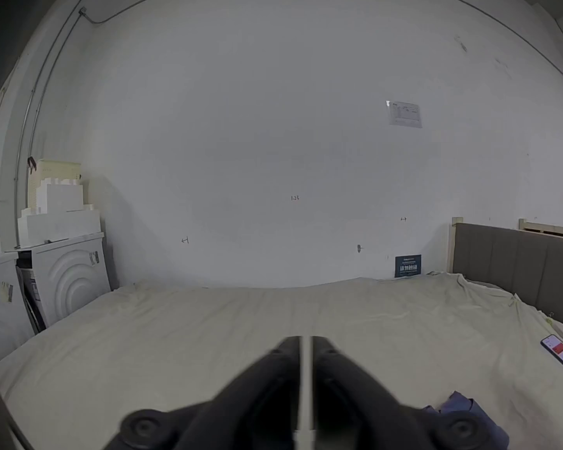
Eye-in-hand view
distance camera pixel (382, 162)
110.1 cm
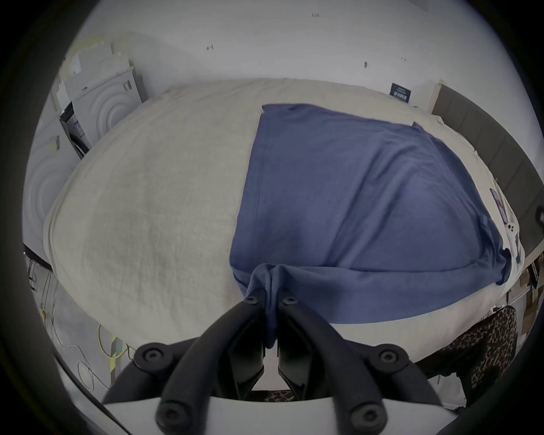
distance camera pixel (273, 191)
18.9 cm
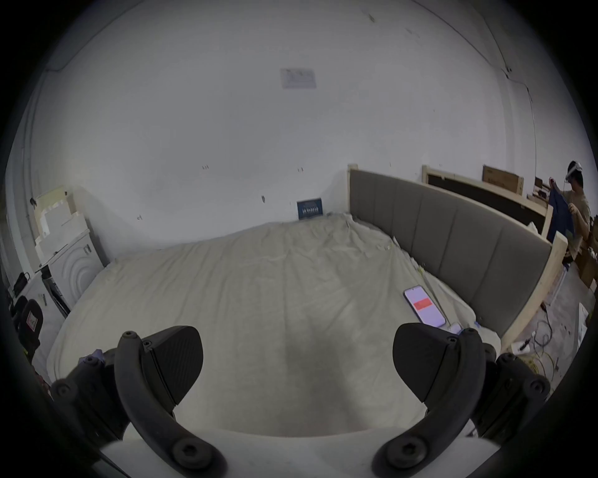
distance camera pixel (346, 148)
109.9 cm
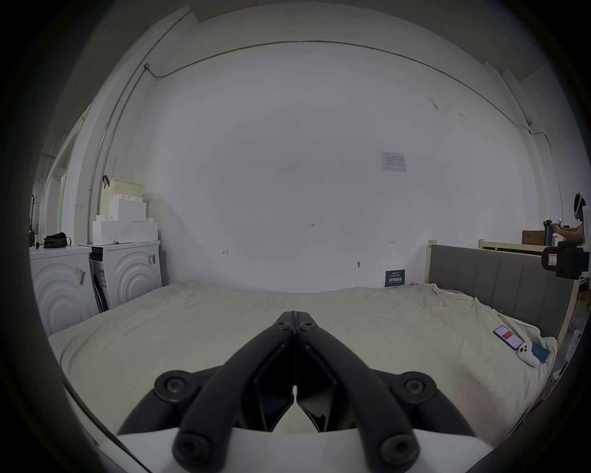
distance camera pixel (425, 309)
67.7 cm
